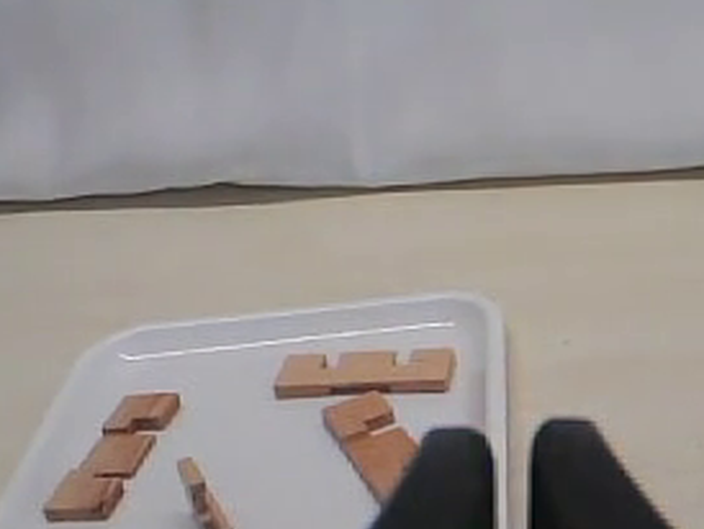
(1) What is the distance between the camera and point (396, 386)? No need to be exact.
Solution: It's about 54cm away.
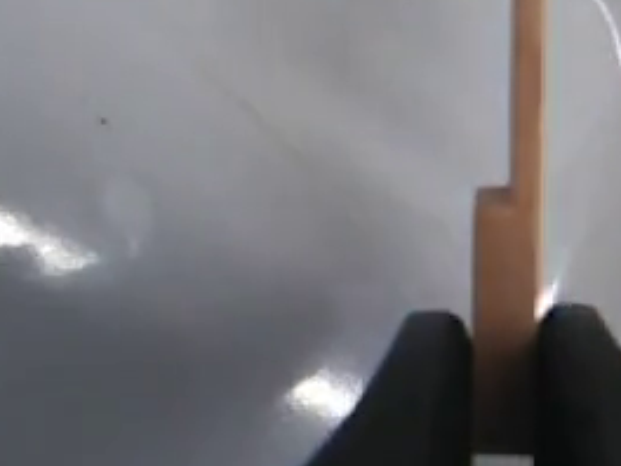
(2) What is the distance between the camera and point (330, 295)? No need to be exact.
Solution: It's about 16cm away.
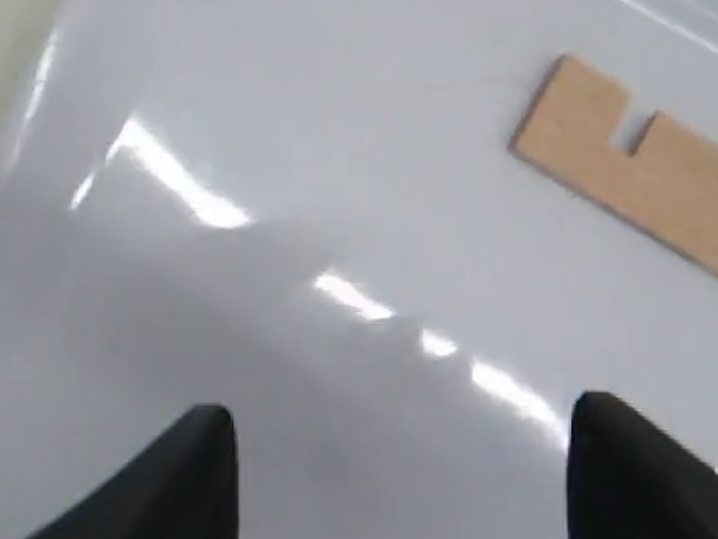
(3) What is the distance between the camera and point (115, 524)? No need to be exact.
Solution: It's about 8cm away.
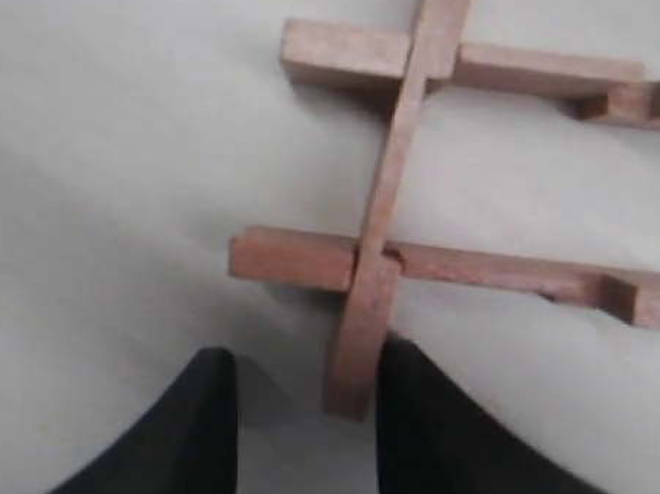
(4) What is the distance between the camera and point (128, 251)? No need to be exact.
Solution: It's about 13cm away.
